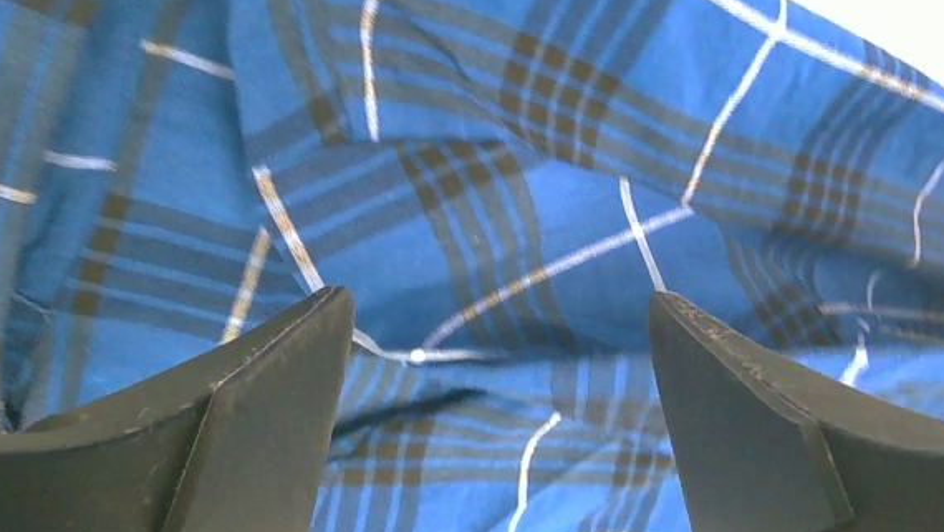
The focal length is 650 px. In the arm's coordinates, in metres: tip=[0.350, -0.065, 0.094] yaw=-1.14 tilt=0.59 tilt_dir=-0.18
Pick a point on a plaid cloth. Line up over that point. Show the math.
Plaid cloth: pixel (393, 63)
Going straight down, the gripper lands at: (437, 222)
Gap right in the picture ≈ -0.008 m
Gap up in the picture ≈ 0.045 m
Picture right, in the arm's axes = (cos(yaw), sin(yaw)) = (cos(-1.14), sin(-1.14)) = (0.418, -0.909)
Picture up, in the arm's axes = (-sin(yaw), cos(yaw)) = (0.909, 0.418)
Move = gap right × picture right + gap up × picture up = -0.008 × (0.418, -0.909) + 0.045 × (0.909, 0.418) = (0.038, 0.026) m
Target = tip + move = (0.350, -0.065) + (0.038, 0.026) = (0.388, -0.039) m
Length of the move = √(0.038² + 0.026²) = 0.046 m
Lined up before the move (within 0.02 m)? 0.046 ≥ 0.02, so no
